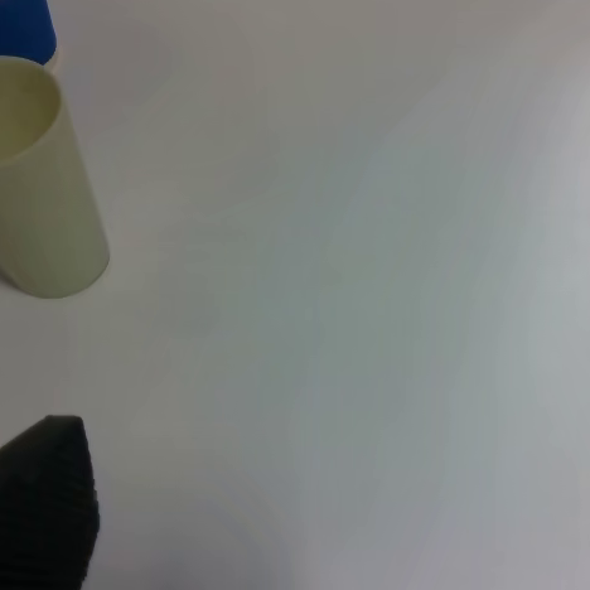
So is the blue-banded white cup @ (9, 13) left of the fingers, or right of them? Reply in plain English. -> Left!
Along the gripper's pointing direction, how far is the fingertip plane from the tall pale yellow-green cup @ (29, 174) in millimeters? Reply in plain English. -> It's 217 millimetres.
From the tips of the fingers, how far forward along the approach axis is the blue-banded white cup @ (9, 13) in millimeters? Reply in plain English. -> Roughly 360 millimetres.
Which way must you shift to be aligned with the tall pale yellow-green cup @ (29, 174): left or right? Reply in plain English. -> Confirmed: left.
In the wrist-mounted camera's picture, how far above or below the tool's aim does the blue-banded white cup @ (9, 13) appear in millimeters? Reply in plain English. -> You need 54 millimetres up.
